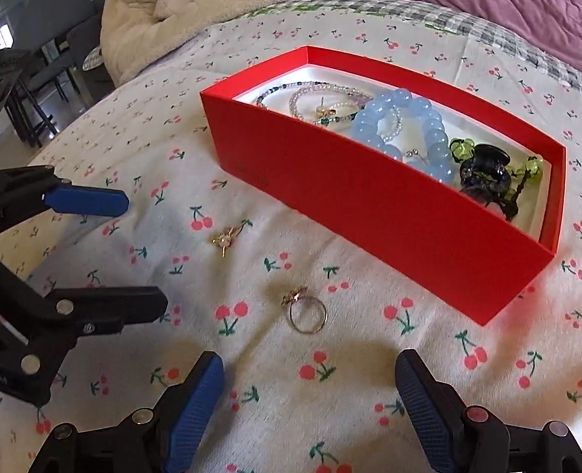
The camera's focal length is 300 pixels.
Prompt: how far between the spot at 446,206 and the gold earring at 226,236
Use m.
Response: 0.108m

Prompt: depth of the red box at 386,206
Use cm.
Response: 11.1cm

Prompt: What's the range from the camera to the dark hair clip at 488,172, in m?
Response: 0.105m

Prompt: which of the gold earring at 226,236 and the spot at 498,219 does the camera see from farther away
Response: the gold earring at 226,236

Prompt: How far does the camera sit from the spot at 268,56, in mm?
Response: 272mm

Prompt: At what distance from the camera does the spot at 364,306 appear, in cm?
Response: 12.3cm

